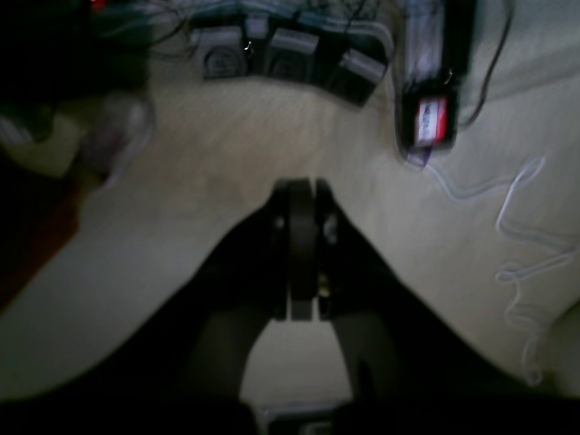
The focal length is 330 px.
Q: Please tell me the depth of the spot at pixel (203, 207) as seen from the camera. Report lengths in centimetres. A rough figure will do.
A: Its depth is about 22 cm.
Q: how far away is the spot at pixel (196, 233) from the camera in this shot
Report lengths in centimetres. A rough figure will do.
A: About 23 cm.
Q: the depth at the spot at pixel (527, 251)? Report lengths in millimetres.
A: Somewhere near 240 mm.
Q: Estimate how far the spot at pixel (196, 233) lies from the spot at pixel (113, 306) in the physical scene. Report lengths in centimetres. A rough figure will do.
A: 11 cm
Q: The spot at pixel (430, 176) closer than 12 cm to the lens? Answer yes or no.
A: no
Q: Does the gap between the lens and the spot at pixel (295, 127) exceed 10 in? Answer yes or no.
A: no
